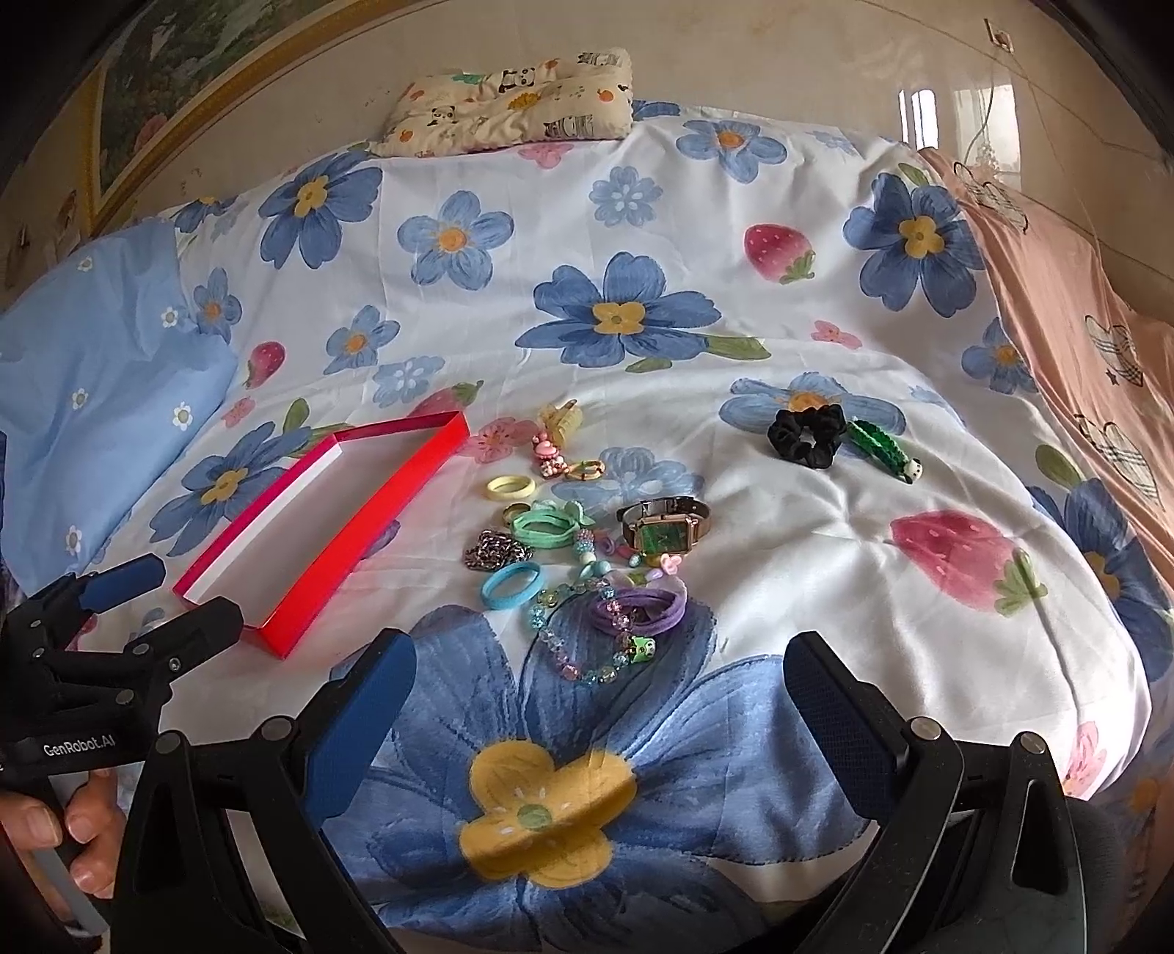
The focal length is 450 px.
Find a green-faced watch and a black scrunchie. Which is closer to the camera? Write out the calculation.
Green-faced watch: at (666, 525), depth ≈ 26.4 cm
Black scrunchie: at (825, 422), depth ≈ 32.6 cm
Compare the depths: 26.4 < 32.6
Answer: green-faced watch
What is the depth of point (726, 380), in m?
0.457
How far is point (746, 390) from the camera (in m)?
0.430
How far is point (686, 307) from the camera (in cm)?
60.0
